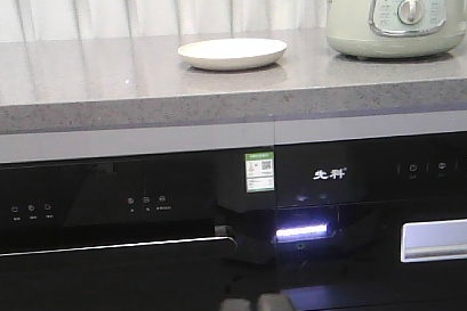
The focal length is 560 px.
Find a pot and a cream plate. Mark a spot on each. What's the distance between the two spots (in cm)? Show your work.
Pot: at (393, 17), depth ~ 90.6 cm
Cream plate: at (246, 58), depth ~ 93.1 cm
Gap across the image ~ 24.3 cm
Depth gap = 93.1 - 90.6 = 2.5 cm
Distance = sqrt(gap across the image**2 + depth gap**2) = sqrt(24.3**2 + 2.5**2) = 24.4 cm
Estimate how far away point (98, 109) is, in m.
0.82
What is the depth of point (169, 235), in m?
0.92
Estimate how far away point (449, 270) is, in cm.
99.0
